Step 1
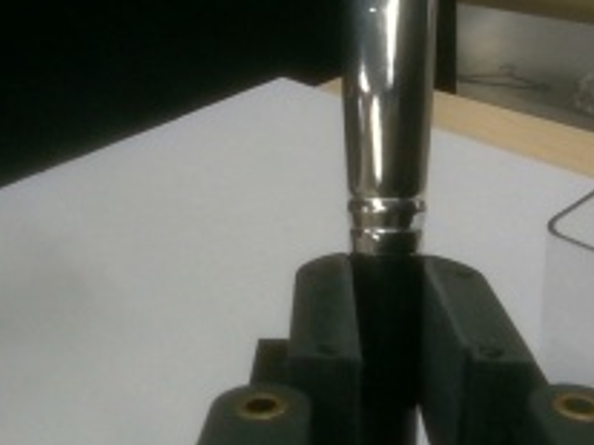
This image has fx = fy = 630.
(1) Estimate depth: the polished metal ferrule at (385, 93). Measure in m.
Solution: It's roughly 0.087 m from the lens.
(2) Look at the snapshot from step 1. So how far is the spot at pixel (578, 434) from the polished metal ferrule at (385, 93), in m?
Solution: Close to 0.050 m.
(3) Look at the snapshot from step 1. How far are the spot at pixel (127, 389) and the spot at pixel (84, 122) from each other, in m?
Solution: 0.556 m
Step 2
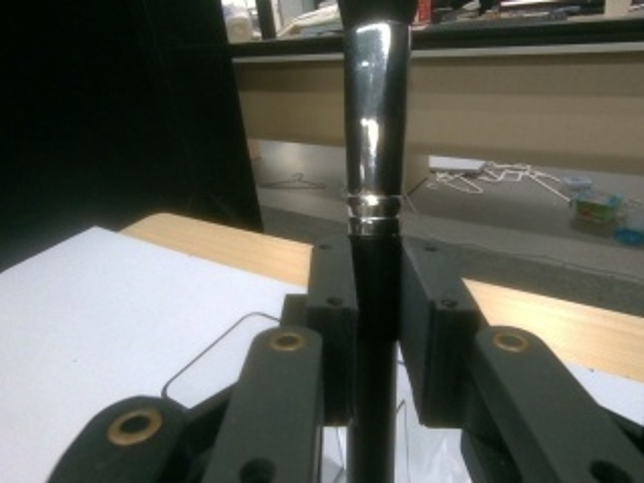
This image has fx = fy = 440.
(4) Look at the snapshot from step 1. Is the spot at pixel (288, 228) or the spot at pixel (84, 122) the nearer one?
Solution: The spot at pixel (288, 228) is the nearer one.
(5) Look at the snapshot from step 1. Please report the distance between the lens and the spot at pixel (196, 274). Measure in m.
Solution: Somewhere near 0.369 m.
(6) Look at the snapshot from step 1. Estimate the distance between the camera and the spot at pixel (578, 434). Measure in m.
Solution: I'd estimate 0.060 m.
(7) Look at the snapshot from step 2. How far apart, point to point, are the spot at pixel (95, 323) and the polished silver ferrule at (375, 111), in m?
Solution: Looks like 0.399 m.
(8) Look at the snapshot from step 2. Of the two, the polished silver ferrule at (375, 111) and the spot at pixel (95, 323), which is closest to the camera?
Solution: Looks like the polished silver ferrule at (375, 111).
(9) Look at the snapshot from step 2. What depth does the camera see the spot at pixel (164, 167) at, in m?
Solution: 1.218 m.
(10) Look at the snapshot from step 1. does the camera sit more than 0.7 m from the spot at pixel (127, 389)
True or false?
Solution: False.
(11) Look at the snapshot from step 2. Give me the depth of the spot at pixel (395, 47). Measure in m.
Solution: 0.089 m or so.
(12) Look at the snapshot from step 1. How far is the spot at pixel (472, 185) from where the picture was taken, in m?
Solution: The depth is 0.401 m.
